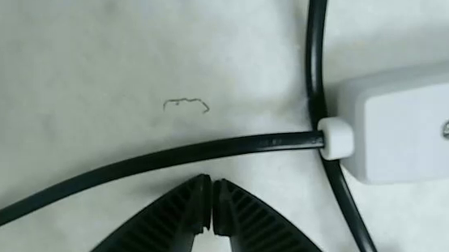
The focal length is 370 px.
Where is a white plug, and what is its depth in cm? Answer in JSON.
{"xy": [415, 118], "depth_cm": 9.8}
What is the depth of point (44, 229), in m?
0.125
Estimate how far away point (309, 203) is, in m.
0.127
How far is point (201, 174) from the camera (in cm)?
11.8
